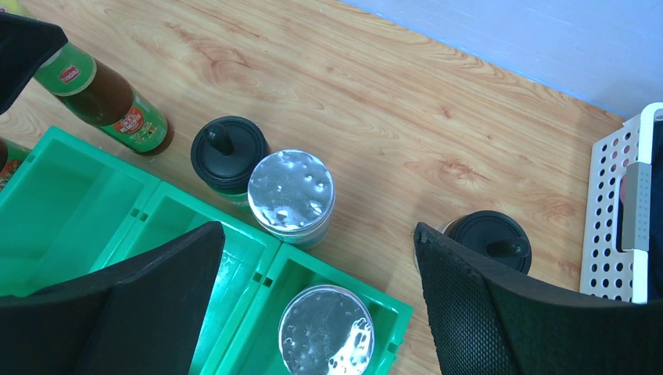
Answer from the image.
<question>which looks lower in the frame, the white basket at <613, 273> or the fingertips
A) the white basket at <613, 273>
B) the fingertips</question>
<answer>A)</answer>
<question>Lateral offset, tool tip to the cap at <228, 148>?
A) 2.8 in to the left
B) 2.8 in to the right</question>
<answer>A)</answer>
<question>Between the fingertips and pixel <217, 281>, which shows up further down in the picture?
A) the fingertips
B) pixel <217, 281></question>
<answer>B)</answer>
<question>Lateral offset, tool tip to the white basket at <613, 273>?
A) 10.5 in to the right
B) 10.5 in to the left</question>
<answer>A)</answer>
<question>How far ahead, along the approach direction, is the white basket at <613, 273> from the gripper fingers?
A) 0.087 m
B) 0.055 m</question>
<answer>B)</answer>
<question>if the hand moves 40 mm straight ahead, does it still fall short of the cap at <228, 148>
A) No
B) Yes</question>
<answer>B)</answer>
